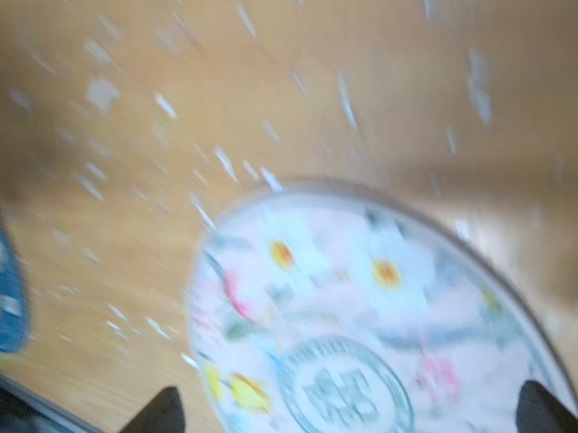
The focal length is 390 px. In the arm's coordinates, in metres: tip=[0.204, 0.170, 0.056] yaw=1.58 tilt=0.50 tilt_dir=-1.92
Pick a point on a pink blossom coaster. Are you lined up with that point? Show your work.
Pink blossom coaster: at (367, 344)
Where the gripper would land: (402, 299)
Gap right in the image ~ -0.012 m
Gap up in the image ~ -0.023 m
Image right, in the arm's axes = (cos(yaw), sin(yaw)) = (cos(1.58), sin(1.58)) = (-0.009, 1.000)
Image up, in the arm's axes = (-sin(yaw), cos(yaw)) = (-1.000, -0.009)
Move = gap right * image right + gap up * image up = -0.012 * (-0.009, 1.000) + (-0.023) * (-1.000, -0.009) = (0.023, -0.012) m
New position = tip + move = (0.204, 0.170) + (0.023, -0.012) = (0.227, 0.158) m
Length of the move = sqrt(0.023**2 + (-0.012)**2) = 0.026 m
Lined up (within 0.02 m)? 0.026 >= 0.02, so no
